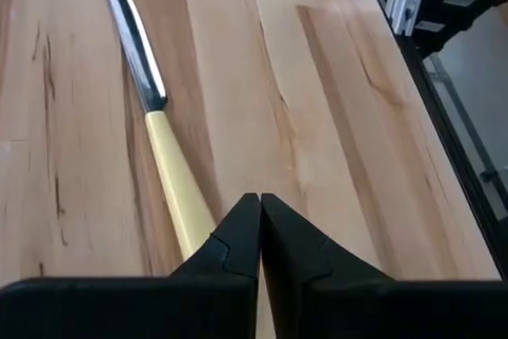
sideways move needed to align with the pale yellow handle at (x=169, y=171) in inches? Positive means right.
-1.6

I need to center on the black frame rail at (x=448, y=134). Shift left or right?
right

How far does the TCP still need to travel forward to reach the level of the black frame rail at (x=448, y=134) in inches?
6.1

By how much should the gripper move forward to bring its tips level with the pale yellow handle at (x=169, y=171) in inches?
2.1

